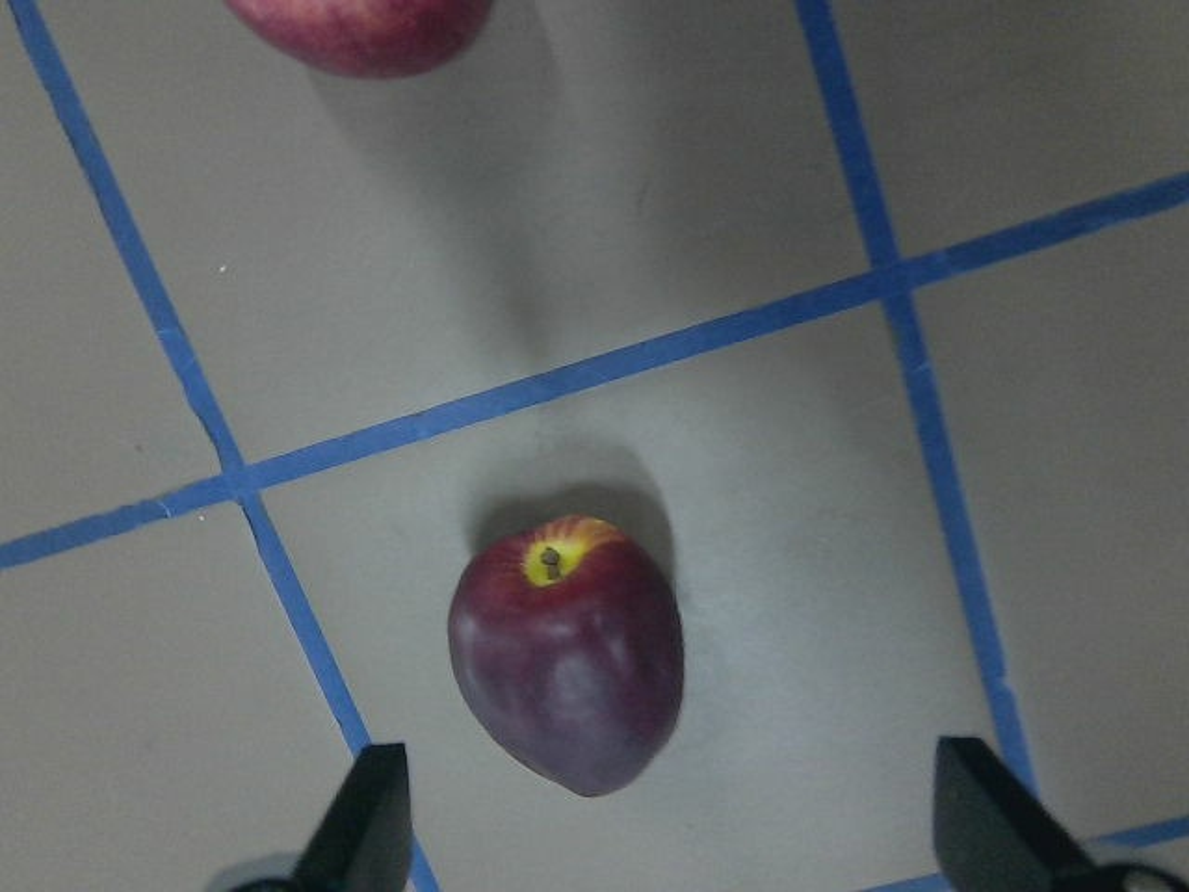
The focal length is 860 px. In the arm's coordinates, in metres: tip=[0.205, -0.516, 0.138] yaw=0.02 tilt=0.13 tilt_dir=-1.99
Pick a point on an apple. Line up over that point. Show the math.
Apple: at (569, 656)
Where the gripper would land: (659, 520)
Offset right in the picture: about -0.027 m
Offset up in the picture: about -0.022 m
Picture right, in the arm's axes = (cos(yaw), sin(yaw)) = (cos(0.02), sin(0.02)) = (1.000, 0.020)
Picture up, in the arm's axes = (-sin(yaw), cos(yaw)) = (-0.020, 1.000)
Move = offset right * picture right + offset up * picture up = -0.027 * (1.000, 0.020) + (-0.022) * (-0.020, 1.000) = (-0.027, -0.023) m
Goal = tip + move = (0.205, -0.516) + (-0.027, -0.023) = (0.178, -0.539) m
Length of the move = sqrt((-0.027)^2 + (-0.023)^2) = 0.035 m
Lined up before the move (within 0.02 m)? 0.035 >= 0.02, so no
